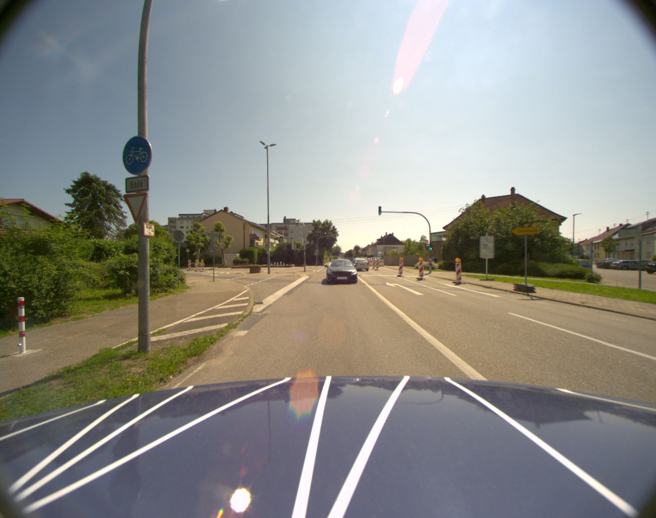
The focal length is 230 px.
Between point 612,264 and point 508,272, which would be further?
point 612,264

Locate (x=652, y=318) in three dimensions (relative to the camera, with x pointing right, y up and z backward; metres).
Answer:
(8.95, -1.59, -6.37)

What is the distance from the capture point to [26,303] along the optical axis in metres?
5.18

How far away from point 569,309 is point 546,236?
2039cm

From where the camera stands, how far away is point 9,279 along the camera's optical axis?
5.02m

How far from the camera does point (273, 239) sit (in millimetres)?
66824

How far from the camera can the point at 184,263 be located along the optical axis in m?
47.2

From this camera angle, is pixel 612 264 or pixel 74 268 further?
pixel 612 264

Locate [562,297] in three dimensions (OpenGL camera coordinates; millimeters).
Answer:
(9570, -1482, -9451)

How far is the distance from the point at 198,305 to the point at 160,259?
406cm

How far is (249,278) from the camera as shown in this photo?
64.0 feet

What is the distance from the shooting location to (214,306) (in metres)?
8.17

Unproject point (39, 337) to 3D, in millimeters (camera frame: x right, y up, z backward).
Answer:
(-6358, -1665, -5061)

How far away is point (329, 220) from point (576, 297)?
149ft

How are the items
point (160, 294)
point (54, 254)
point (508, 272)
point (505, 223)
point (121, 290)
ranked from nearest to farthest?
point (54, 254) < point (121, 290) < point (160, 294) < point (508, 272) < point (505, 223)

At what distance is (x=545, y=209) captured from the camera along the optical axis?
31543mm

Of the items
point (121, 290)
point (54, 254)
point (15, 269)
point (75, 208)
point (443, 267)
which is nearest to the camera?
point (15, 269)

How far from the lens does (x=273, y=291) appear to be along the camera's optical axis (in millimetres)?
11967

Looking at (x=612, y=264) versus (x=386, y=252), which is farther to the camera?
(x=386, y=252)

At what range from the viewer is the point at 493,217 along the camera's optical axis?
29.3 meters

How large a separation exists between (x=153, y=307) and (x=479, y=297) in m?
12.5

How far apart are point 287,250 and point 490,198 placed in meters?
37.5

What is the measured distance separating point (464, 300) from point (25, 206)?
39.8m
